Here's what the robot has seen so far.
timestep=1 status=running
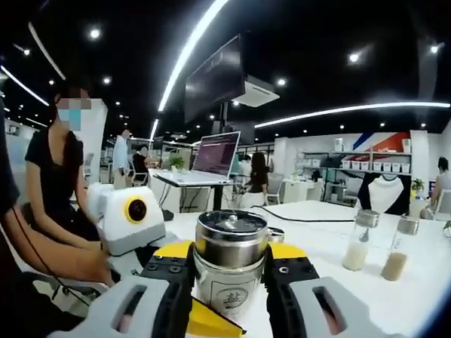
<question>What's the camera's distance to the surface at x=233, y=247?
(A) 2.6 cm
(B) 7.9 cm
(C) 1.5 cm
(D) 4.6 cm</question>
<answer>B</answer>
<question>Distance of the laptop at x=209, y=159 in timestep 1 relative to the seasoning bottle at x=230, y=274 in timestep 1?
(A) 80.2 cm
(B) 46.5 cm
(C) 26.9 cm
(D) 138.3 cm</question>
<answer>A</answer>
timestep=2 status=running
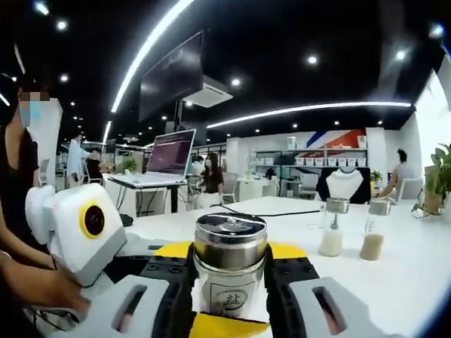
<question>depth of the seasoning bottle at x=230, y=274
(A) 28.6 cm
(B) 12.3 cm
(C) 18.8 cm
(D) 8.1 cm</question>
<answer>D</answer>
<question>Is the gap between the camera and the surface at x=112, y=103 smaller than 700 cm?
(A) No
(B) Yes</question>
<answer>B</answer>
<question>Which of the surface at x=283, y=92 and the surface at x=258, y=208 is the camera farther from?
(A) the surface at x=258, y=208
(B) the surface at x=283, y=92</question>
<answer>B</answer>
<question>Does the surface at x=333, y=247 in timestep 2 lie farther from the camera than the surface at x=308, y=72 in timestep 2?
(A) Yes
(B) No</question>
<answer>B</answer>
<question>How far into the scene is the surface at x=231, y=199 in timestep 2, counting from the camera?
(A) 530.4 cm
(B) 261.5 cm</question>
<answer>B</answer>
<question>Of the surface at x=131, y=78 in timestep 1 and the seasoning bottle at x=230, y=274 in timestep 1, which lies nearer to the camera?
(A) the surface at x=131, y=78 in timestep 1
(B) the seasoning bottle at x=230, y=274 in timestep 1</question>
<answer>B</answer>
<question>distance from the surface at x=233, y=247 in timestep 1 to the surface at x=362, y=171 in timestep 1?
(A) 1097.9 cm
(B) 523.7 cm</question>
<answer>B</answer>
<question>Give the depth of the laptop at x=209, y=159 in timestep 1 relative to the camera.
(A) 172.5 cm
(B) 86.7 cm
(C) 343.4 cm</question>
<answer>B</answer>
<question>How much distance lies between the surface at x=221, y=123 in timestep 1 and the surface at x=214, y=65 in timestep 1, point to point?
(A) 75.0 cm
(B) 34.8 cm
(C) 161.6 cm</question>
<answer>B</answer>
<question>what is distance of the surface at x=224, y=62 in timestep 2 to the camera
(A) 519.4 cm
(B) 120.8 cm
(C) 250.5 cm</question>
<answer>C</answer>
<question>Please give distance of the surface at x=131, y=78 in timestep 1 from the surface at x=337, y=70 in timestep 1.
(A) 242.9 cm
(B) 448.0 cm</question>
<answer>B</answer>
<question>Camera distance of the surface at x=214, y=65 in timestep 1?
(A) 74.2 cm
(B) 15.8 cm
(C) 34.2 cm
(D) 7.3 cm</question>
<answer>A</answer>
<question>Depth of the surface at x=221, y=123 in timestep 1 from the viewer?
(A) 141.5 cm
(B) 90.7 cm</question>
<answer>B</answer>
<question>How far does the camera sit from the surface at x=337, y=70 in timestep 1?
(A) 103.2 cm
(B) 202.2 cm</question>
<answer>B</answer>
